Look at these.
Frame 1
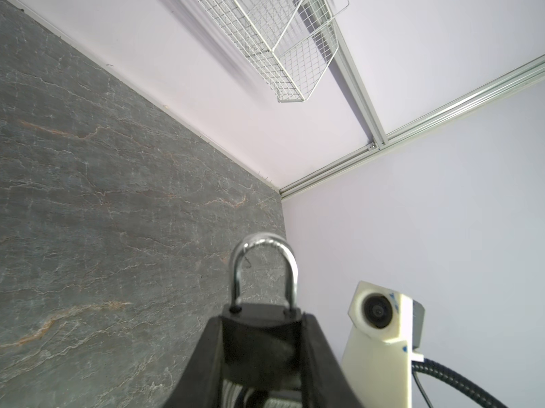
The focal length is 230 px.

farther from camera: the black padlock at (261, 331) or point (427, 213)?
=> Point (427, 213).
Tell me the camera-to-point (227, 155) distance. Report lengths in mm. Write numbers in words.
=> Six hundred ninety-four millimetres.
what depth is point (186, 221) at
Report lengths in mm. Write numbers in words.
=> Four hundred seventy-six millimetres.
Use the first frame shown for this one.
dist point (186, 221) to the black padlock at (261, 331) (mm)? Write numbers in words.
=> Four hundred twenty-nine millimetres.
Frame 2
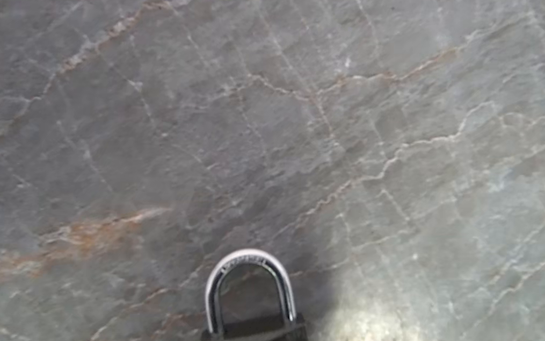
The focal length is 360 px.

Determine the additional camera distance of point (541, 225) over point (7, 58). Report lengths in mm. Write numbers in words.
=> Twenty-one millimetres.
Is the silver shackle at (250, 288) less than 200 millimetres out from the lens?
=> Yes.
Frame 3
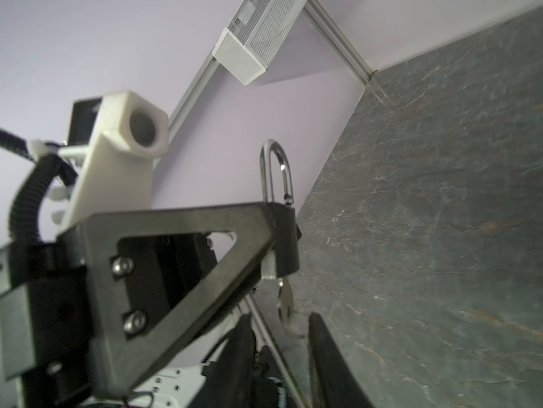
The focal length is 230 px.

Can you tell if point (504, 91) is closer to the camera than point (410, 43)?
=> Yes.
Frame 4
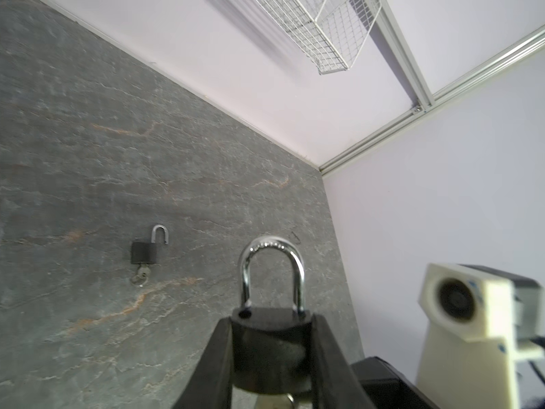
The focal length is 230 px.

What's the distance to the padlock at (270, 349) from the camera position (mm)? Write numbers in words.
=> Eighty-two millimetres.
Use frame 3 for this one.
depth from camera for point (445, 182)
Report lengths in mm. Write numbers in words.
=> Three hundred forty-four millimetres.
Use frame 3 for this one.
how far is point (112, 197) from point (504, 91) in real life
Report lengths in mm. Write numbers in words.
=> Five hundred thirteen millimetres.
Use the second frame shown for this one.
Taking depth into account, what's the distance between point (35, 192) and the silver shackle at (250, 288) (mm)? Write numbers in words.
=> Seventy-two millimetres.
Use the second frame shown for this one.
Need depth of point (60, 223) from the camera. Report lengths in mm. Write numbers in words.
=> One hundred nine millimetres.
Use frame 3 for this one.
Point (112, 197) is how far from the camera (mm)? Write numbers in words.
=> One hundred thirty-six millimetres.
